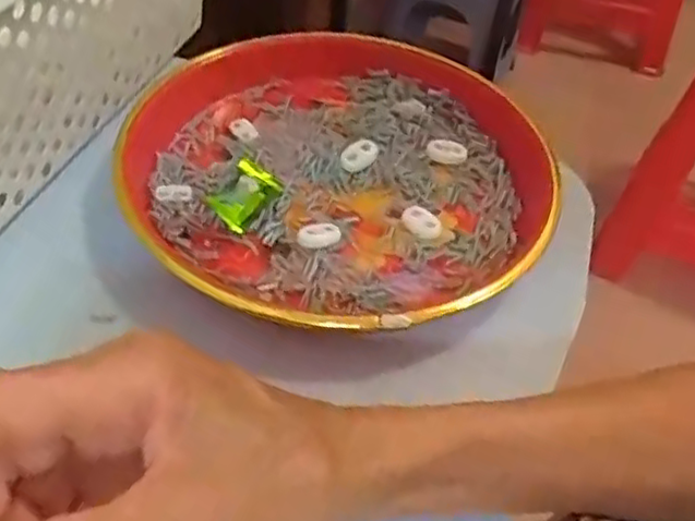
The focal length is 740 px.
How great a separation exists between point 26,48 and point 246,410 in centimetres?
20.7

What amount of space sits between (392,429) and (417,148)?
0.727ft

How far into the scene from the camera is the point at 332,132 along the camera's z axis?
1.407 feet

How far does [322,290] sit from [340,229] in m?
0.042

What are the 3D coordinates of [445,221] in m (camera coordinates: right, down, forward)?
(0.052, -0.020, 0.389)

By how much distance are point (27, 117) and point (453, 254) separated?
0.700 ft

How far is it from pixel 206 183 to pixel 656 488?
0.822ft

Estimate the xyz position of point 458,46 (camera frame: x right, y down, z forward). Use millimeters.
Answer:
(357, -687, 2379)

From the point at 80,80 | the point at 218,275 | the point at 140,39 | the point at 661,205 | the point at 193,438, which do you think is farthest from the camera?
the point at 661,205

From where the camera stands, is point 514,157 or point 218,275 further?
point 514,157

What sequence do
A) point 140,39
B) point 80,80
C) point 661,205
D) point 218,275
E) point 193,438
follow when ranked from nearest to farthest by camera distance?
1. point 193,438
2. point 218,275
3. point 80,80
4. point 140,39
5. point 661,205

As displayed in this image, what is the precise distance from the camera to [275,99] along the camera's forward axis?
0.448 meters

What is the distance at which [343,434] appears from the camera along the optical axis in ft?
0.747

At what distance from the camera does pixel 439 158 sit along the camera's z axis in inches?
16.39

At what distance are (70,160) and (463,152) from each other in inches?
8.36

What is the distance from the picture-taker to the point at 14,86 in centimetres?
33.0

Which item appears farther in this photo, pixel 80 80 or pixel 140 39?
pixel 140 39

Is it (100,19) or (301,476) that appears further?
(100,19)

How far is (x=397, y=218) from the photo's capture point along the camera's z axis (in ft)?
1.264

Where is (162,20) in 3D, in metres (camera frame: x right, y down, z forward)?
(-0.108, -0.140, 0.431)

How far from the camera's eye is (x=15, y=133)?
34.4cm

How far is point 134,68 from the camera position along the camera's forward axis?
1.408ft

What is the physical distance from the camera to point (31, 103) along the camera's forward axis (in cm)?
34.6
